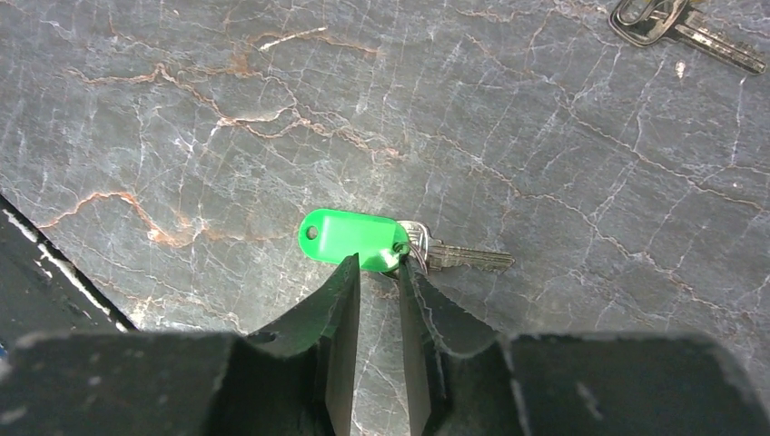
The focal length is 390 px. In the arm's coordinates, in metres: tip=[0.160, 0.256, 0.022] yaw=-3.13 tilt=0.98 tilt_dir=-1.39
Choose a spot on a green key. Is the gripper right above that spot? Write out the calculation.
Green key: at (340, 233)
Going straight down, the gripper lands at: (383, 262)
Offset right in the picture: about -0.018 m
Offset up in the picture: about 0.011 m
Picture right, in the arm's axes = (cos(yaw), sin(yaw)) = (cos(-3.13), sin(-3.13)) = (-1.000, -0.012)
Picture up, in the arm's axes = (-sin(yaw), cos(yaw)) = (0.012, -1.000)
Move = offset right * picture right + offset up * picture up = -0.018 * (-1.000, -0.012) + 0.011 * (0.012, -1.000) = (0.018, -0.011) m
New position = tip + move = (0.160, 0.256) + (0.018, -0.011) = (0.178, 0.245) m
Length of the move = sqrt(0.018^2 + (-0.011)^2) = 0.021 m
Lined up (within 0.02 m)? 0.021 >= 0.02, so no
